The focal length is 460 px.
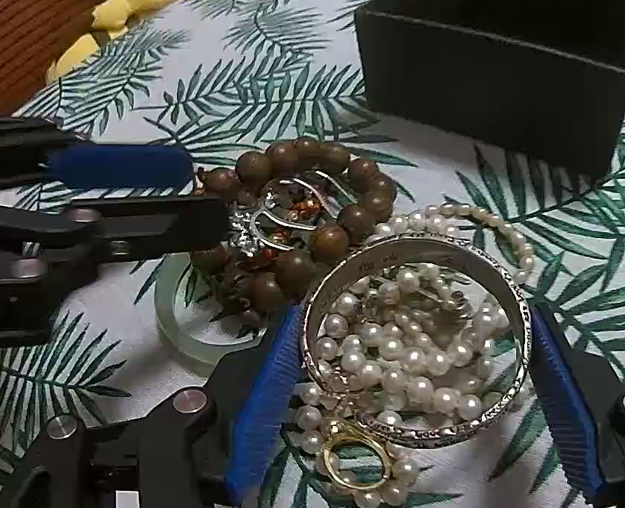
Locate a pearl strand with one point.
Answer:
(403, 352)

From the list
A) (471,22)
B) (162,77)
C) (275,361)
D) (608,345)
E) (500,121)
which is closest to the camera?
(275,361)

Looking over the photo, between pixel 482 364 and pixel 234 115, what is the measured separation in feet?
0.63

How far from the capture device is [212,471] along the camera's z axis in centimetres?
7.3

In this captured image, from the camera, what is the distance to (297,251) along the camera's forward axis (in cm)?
15.9

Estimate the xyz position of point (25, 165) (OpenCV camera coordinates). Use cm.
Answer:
(-11.1, -2.8, 14.8)

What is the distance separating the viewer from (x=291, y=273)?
155 millimetres

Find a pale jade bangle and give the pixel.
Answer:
[179,315]

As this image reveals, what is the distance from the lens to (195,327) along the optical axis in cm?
17.3

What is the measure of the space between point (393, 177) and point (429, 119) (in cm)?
3.9

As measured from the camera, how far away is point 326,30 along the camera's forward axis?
0.30 meters

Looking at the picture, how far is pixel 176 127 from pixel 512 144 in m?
0.19

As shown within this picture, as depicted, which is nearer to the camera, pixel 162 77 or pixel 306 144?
pixel 306 144

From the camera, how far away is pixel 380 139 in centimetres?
21.5

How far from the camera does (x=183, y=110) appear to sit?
27.1 centimetres

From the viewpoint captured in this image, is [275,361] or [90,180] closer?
[275,361]

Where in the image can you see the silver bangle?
(455, 430)

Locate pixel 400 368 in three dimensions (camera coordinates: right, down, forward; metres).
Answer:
(0.025, 0.034, 0.133)

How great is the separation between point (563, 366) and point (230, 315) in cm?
12.2

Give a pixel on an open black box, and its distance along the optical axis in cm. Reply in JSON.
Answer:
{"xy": [492, 83], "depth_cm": 17.0}

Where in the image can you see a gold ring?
[354, 456]

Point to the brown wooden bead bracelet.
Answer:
(335, 233)

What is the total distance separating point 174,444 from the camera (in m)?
0.07
